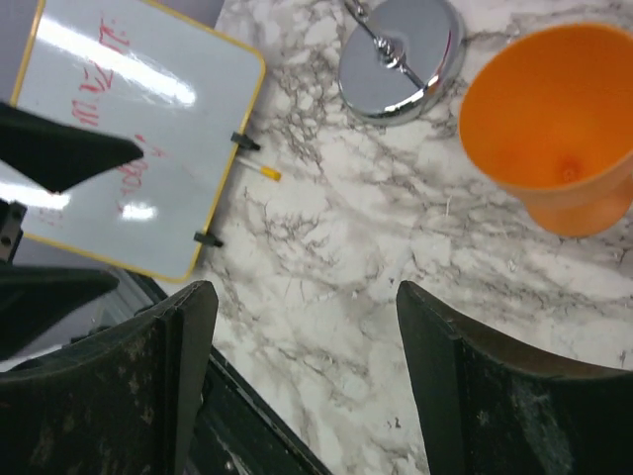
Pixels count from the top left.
Q1. To widen the gap between the orange cup at pixel (546, 116) and the marker at pixel (269, 172) by moving only the orange cup at pixel (546, 116), should it be shoved right or left in the image?
A1. Right

Q2. If you packed items into a bag while scanning the picture left to right, would the orange cup at pixel (546, 116) go in after the marker at pixel (269, 172)?
A2. Yes

